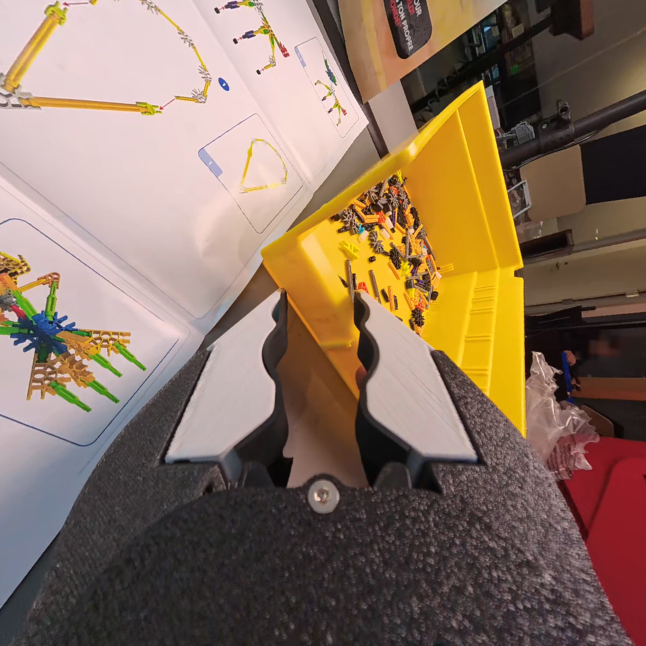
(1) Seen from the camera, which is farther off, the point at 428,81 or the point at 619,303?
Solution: The point at 619,303.
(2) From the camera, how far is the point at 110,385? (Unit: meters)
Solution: 0.105 meters.
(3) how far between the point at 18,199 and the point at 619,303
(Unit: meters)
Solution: 5.379 meters.
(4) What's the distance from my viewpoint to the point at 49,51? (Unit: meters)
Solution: 0.104 meters.
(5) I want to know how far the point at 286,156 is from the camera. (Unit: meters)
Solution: 0.193 meters.
